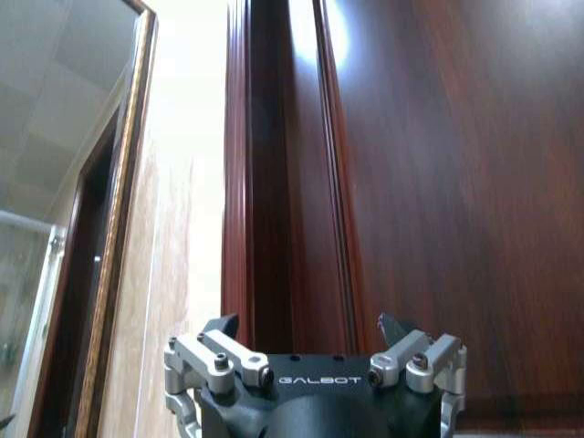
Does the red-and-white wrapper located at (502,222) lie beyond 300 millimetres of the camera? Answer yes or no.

This image doesn't seem to have a red-and-white wrapper in it.

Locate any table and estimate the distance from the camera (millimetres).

I can't find the table in this picture.

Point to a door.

(438,182)

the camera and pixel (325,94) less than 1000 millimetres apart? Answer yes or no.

Yes

